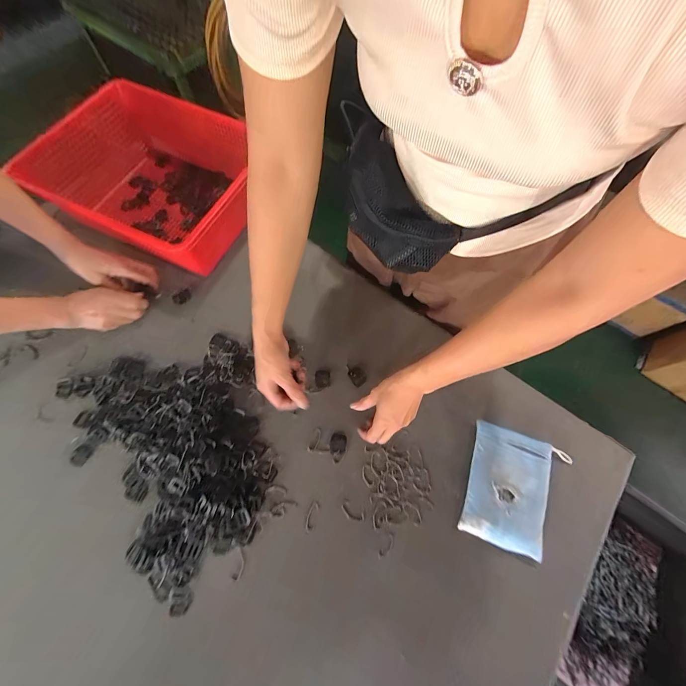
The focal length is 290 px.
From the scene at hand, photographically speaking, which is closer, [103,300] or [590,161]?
[590,161]

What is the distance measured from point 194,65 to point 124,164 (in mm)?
763

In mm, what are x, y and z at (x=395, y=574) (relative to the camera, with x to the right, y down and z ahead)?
(74, 326, 415)

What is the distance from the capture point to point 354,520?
1.452 feet

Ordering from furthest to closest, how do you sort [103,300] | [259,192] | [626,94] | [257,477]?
1. [103,300]
2. [257,477]
3. [259,192]
4. [626,94]

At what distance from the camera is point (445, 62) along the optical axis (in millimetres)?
168

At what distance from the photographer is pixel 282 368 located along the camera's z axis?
0.415 m

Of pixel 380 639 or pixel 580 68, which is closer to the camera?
pixel 580 68

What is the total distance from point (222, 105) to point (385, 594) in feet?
5.327

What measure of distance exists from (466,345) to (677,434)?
1409 mm

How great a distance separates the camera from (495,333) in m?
0.313

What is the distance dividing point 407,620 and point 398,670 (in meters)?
0.053

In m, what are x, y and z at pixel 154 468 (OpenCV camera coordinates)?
(-0.284, 0.189, 0.444)

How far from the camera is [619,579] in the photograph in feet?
1.687

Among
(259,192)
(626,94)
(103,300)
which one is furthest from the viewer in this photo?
(103,300)

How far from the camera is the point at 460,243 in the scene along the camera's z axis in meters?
0.361

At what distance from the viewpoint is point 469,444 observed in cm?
48.1

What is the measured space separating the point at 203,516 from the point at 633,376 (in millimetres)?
1585

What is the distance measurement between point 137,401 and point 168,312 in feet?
0.541

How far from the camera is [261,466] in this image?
0.462 meters

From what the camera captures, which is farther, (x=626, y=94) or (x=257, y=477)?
(x=257, y=477)

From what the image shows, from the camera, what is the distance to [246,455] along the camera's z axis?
46.4 cm

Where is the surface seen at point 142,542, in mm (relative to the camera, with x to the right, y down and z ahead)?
(-287, 285, 420)
